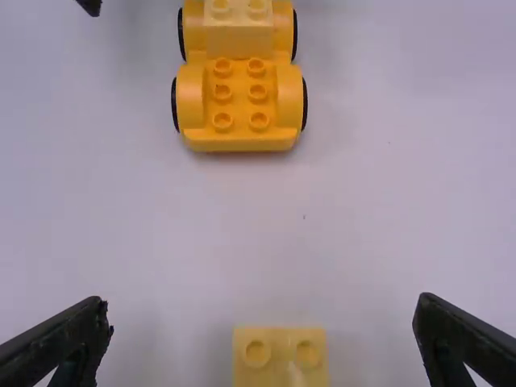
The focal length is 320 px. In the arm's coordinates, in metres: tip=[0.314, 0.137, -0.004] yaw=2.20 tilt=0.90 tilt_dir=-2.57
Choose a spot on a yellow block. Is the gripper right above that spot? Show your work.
Yellow block: pixel (280, 355)
Where the gripper would land: (256, 321)
Error right in the image ~ 0.007 m
Error up in the image ~ -0.011 m
Image right, in the arm's axes = (cos(yaw), sin(yaw)) = (cos(2.20), sin(2.20)) = (-0.589, 0.808)
Image up, in the arm's axes = (-sin(yaw), cos(yaw)) = (-0.808, -0.589)
Move = error right * image right + error up * image up = 0.007 * (-0.589, 0.808) + (-0.011) * (-0.808, -0.589) = (0.005, 0.012) m
Goal = tip + move = (0.314, 0.137) + (0.005, 0.012) = (0.319, 0.149) m
Length of the move = sqrt(0.005**2 + 0.012**2) = 0.013 m
Lined up (within 0.02 m)? 0.013 < 0.02, so yes
